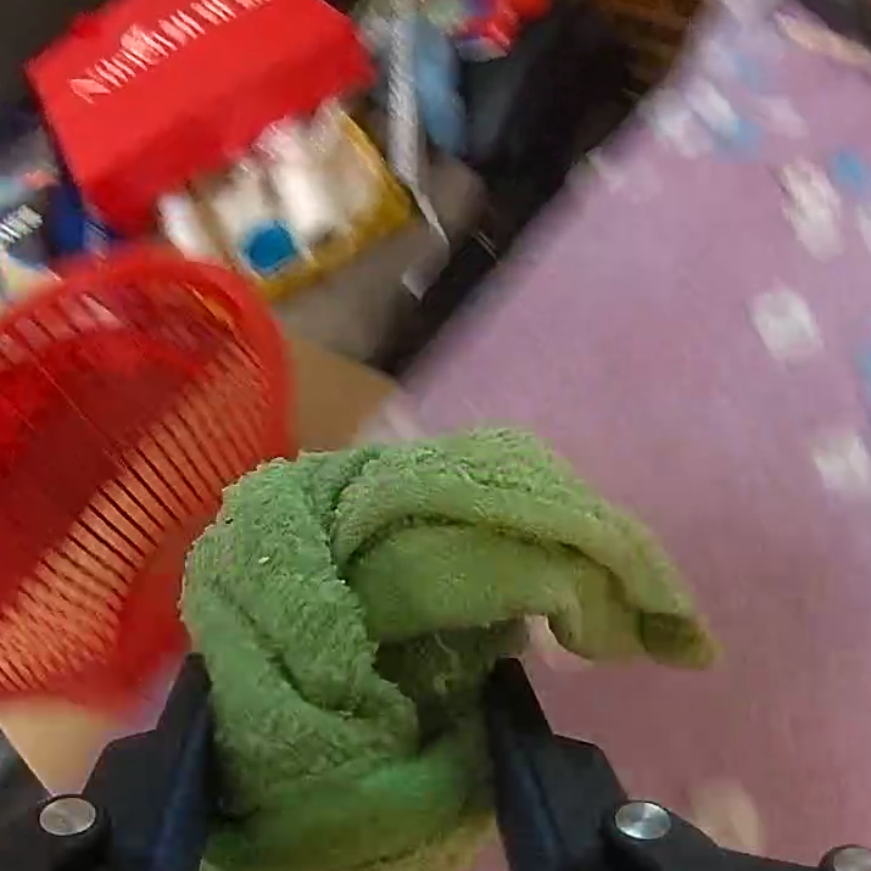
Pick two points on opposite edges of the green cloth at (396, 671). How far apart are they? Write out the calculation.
Actual size ~ 6.6 cm
Opposite edges: (268, 464), (485, 813)
Size in the image = sqrt((485 - 268)**2 + (813 - 464)**2) = 411 px
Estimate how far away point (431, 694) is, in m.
0.11
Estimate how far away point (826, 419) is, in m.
0.21
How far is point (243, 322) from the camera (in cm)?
27.0
